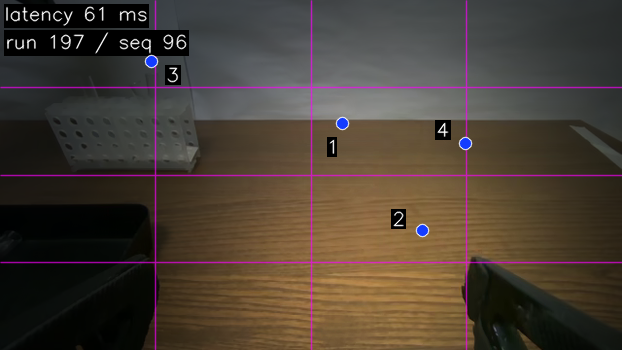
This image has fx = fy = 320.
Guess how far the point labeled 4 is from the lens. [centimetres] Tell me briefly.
The z-distance from the camera to the point labeled 4 is 55.3 cm.
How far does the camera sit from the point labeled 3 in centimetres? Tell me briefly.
From where the picture was taken, the point labeled 3 is about 57.0 cm away.
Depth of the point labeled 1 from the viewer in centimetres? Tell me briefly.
Along the camera's viewing axis, the point labeled 1 is 61.6 cm out.
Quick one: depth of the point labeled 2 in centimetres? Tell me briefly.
From the lens, the point labeled 2 is about 36.6 cm away.
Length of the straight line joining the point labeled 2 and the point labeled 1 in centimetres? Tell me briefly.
The distance of the point labeled 2 from the point labeled 1 is about 30.7 cm.
